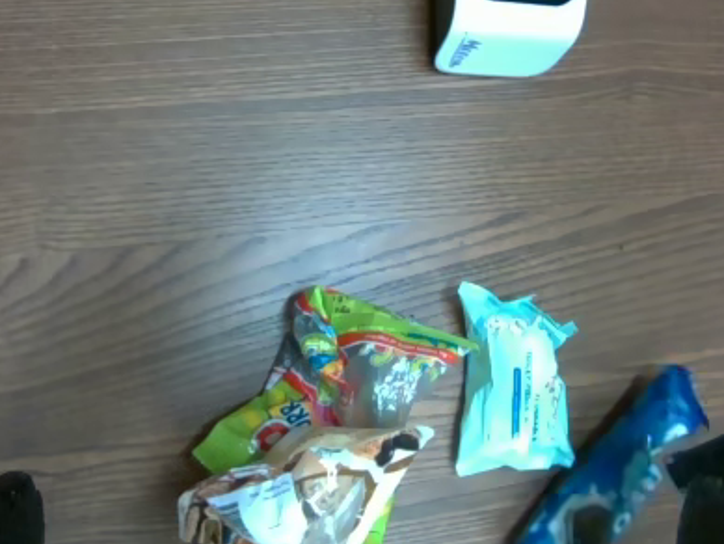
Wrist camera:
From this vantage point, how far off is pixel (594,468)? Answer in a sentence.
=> The camera sees pixel (594,468) at a depth of 42.0 centimeters.
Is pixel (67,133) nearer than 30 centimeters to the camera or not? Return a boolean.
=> false
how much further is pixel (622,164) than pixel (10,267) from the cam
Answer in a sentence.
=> The depth gap between pixel (10,267) and the farther pixel (622,164) is 9.6 centimeters.
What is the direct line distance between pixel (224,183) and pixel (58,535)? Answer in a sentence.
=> The distance separating pixel (224,183) and pixel (58,535) is roughly 24.6 centimeters.
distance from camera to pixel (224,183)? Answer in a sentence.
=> The image puts pixel (224,183) at a depth of 40.4 centimeters.
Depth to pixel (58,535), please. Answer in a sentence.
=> From the lens, pixel (58,535) is about 36.4 centimeters away.
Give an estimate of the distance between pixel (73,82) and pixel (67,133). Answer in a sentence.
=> Measured in 3D, the distance from pixel (73,82) to pixel (67,133) is 3.3 centimeters.
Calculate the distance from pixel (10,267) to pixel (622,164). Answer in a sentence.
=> The straight-line distance between pixel (10,267) and pixel (622,164) is 43.8 centimeters.
